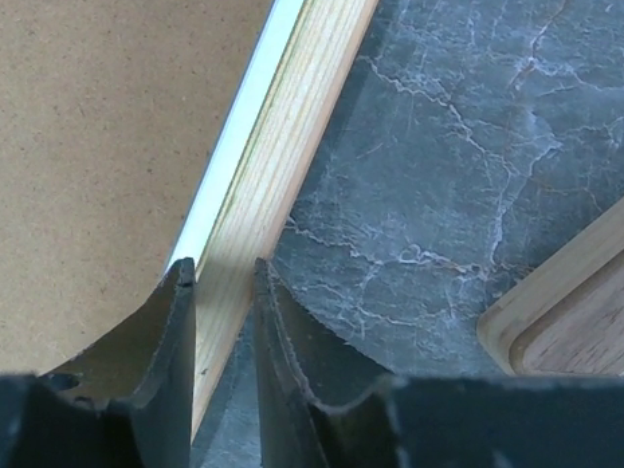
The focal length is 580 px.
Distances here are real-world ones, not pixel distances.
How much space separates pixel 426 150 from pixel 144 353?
0.113 meters

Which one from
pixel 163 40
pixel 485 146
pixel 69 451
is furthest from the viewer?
pixel 485 146

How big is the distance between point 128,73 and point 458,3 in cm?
9.4

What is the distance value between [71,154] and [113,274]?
0.035m

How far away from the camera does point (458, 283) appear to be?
179 millimetres

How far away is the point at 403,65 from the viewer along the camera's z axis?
167 mm

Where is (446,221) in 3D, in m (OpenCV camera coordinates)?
(0.038, -0.004, 0.176)

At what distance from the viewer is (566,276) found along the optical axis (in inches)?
6.58

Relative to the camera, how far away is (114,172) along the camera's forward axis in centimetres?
15.3

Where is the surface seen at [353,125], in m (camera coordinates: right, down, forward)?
(0.011, -0.031, 0.168)

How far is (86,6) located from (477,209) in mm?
124

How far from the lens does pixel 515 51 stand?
0.171m

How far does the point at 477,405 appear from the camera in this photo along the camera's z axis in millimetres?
35

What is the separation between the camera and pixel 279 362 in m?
0.084

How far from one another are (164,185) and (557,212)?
0.374ft

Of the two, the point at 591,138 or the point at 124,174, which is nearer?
the point at 124,174

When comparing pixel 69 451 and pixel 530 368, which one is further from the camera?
pixel 530 368

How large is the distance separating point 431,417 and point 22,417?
2.3 cm

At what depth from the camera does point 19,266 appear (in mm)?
153

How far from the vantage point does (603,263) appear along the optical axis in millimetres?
161

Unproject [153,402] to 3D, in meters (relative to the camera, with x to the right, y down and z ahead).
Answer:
(-0.017, 0.018, 0.061)

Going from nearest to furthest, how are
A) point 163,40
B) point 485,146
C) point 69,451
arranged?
point 69,451 < point 163,40 < point 485,146
